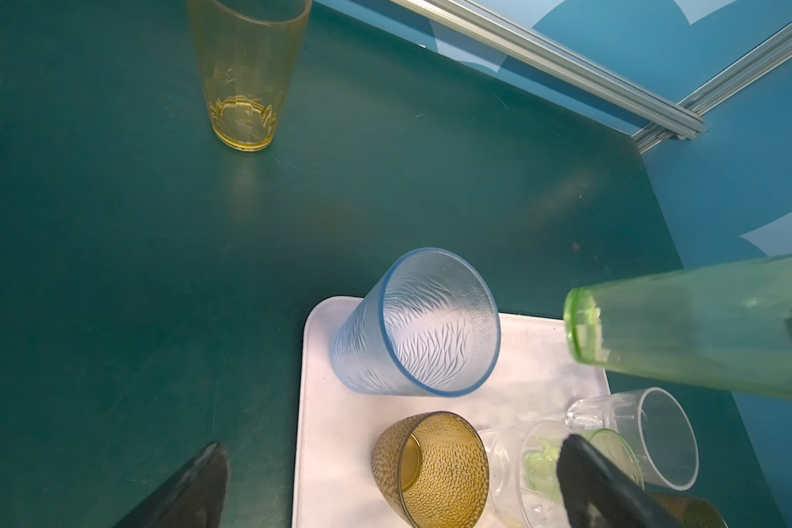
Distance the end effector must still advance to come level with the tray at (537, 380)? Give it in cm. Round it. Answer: 22cm
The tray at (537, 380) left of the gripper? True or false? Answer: False
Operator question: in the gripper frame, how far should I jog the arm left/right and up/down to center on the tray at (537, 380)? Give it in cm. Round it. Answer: 17cm right; 20cm down
